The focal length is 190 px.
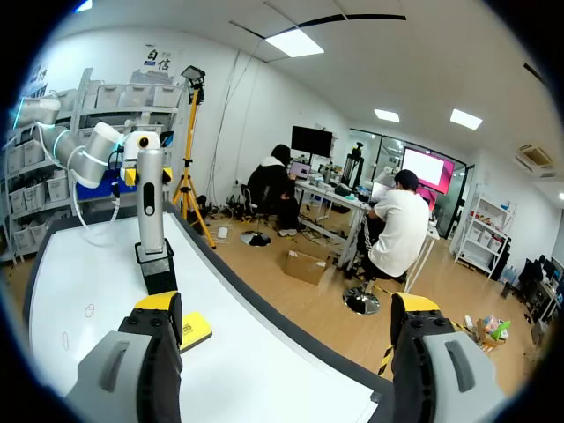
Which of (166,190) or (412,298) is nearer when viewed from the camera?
(412,298)

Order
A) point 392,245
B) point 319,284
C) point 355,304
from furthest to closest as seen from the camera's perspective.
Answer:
point 319,284 > point 355,304 > point 392,245

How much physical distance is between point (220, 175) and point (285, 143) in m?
1.56

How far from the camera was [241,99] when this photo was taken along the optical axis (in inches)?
97.65

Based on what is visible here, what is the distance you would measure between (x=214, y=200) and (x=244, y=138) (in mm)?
1117

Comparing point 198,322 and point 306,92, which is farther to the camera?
point 306,92

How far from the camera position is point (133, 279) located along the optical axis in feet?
1.00

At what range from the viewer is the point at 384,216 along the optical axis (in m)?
1.19

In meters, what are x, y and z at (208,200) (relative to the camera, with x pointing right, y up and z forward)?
(-1.215, 0.235, 2.708)

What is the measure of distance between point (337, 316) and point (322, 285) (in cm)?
38.8

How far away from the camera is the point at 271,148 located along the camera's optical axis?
131.55 inches

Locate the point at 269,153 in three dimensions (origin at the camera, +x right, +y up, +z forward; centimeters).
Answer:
(-32.5, 115.7, 334.1)

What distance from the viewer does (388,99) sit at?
2.83m

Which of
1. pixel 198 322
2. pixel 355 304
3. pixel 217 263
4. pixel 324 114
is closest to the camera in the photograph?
pixel 198 322

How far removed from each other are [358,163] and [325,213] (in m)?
1.73

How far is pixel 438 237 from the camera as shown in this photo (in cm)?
124.3

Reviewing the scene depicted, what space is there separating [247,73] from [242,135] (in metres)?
1.10

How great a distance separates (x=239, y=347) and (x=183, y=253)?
0.32m

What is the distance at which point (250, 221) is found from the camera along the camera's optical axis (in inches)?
105.10

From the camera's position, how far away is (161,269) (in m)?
0.29

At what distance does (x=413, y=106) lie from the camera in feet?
8.52

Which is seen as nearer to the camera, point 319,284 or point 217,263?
point 217,263

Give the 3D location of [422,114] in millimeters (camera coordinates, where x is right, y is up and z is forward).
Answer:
(2913, 2174, 2735)
